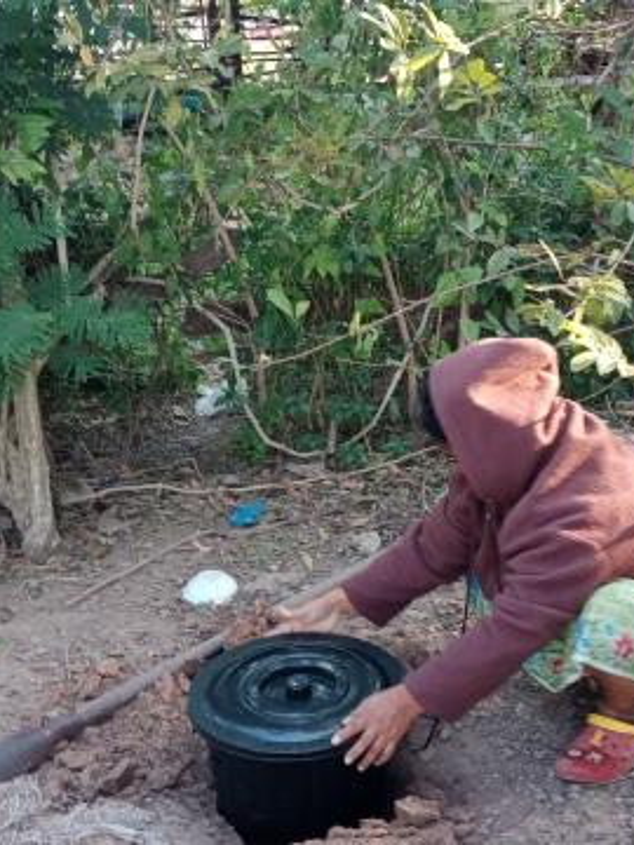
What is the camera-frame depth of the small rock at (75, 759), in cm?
285.9
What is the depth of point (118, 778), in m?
2.777
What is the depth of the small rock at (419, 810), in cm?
251.4
